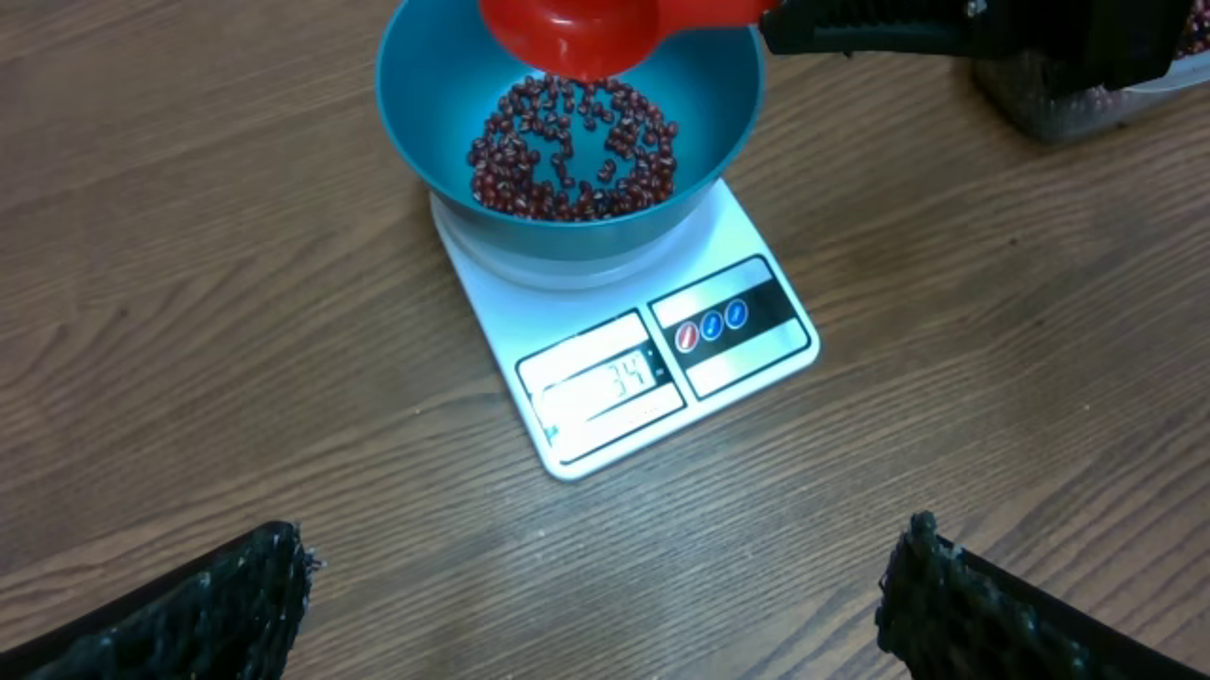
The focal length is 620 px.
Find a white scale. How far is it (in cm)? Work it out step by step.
Location: (639, 337)
Opposite edges: (490, 345), (751, 225)
Size in the image = √((751 − 490)² + (345 − 225)²) = 287 px
Physical size ≈ 15.0 cm
Distance from the camera = focal length × physical size ÷ size in the image = 620 × 15.0 ÷ 287 = 32.4 cm
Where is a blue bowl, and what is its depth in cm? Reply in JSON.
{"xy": [447, 72], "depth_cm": 30.2}
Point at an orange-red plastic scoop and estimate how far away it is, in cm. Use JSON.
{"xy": [581, 38], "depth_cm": 22.4}
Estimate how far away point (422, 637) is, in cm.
27.2
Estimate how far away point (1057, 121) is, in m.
0.35
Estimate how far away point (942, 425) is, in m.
0.31
